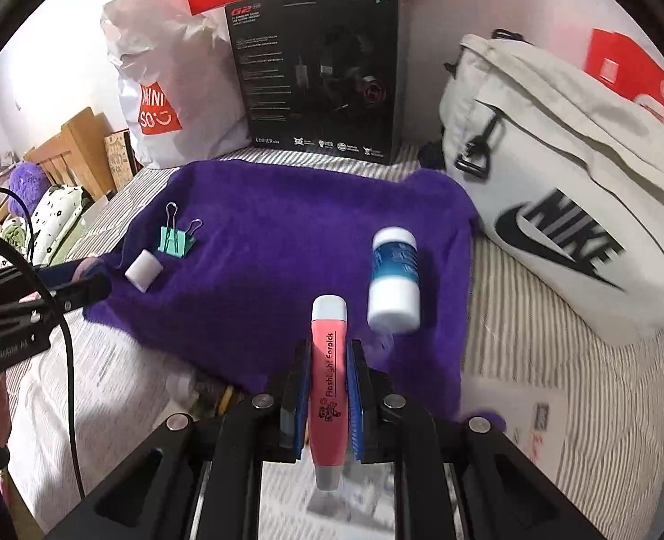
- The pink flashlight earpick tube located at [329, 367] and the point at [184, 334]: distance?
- 6.0 inches.
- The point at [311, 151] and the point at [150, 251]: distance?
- 9.7 inches.
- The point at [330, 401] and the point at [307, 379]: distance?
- 0.7 inches.
